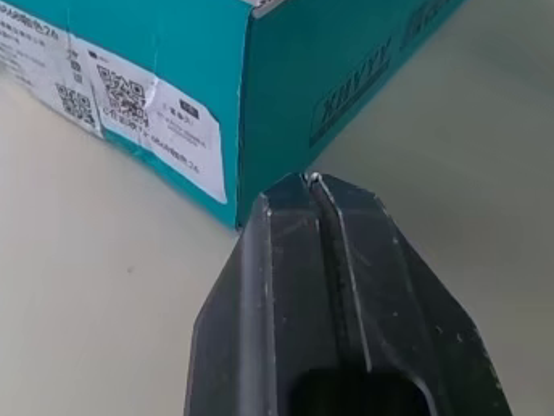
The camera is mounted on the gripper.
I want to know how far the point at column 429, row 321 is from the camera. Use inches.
Maybe 2.6 in.
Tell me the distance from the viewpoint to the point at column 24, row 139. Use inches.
About 8.5 in from the camera.
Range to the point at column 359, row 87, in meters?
The camera is 0.210 m from the point at column 359, row 87.
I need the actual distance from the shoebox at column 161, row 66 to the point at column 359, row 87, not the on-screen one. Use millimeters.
It's about 77 mm.
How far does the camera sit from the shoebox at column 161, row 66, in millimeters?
The shoebox at column 161, row 66 sits about 157 mm away.
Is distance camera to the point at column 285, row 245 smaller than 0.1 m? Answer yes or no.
yes
